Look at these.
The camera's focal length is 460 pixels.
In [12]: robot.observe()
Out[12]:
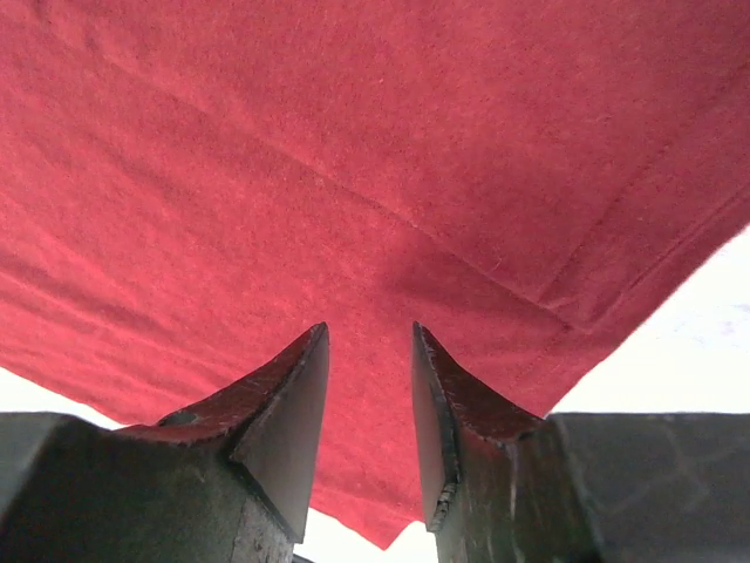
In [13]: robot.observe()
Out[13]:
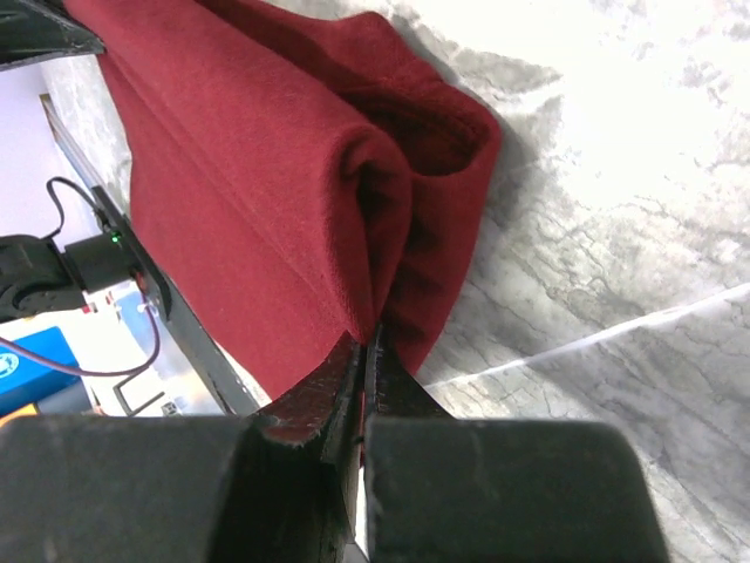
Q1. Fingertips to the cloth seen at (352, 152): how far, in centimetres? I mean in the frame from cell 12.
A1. 5.8

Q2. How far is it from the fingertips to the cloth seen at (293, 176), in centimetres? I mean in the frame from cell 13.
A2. 5.5

